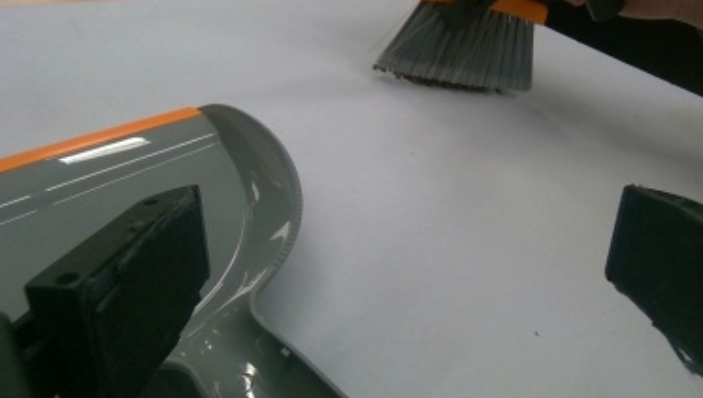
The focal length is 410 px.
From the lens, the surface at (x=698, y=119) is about 43.9 cm away.
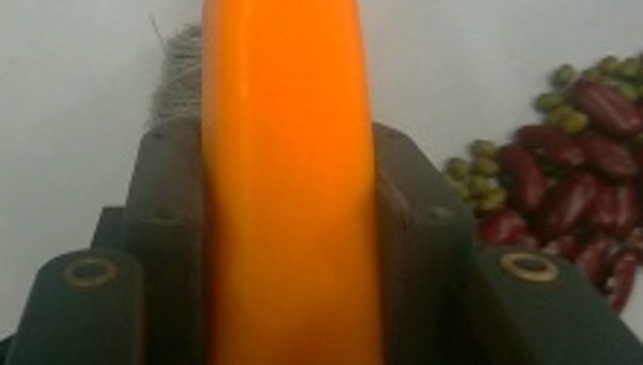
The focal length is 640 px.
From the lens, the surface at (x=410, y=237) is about 8.1 cm away.
